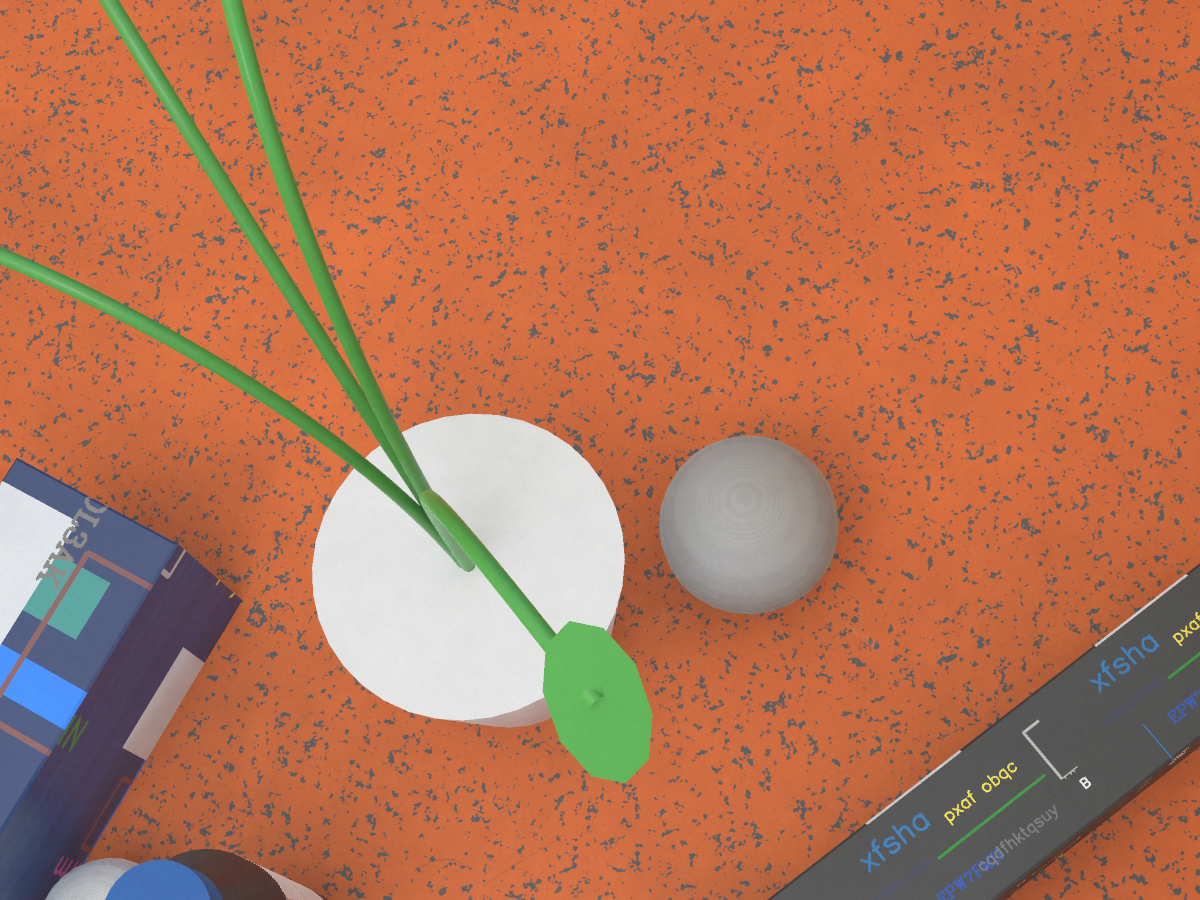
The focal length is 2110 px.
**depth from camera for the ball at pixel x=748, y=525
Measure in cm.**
Approx. 64.2 cm

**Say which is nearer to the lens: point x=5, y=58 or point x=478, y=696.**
Point x=478, y=696

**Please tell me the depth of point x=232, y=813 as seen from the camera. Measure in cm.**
Approx. 69.0 cm

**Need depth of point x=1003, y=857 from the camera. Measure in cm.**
Approx. 61.8 cm

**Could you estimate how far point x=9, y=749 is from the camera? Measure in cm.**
Approx. 63.2 cm

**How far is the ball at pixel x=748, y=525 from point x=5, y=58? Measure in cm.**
Approx. 35.1 cm

